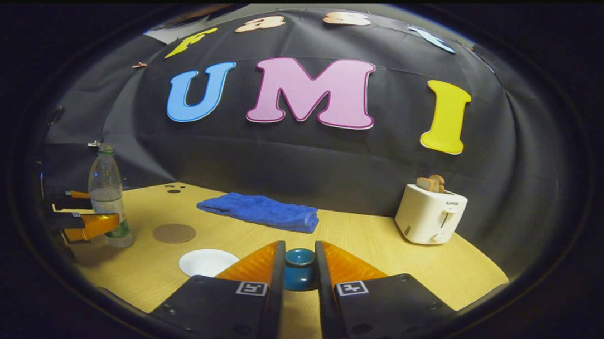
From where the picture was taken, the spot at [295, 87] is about 44 cm away.
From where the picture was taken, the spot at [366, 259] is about 26 cm away.
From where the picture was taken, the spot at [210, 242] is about 26 cm away.
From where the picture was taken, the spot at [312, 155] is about 49 cm away.
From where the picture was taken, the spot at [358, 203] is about 51 cm away.
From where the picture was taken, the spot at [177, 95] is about 47 cm away.
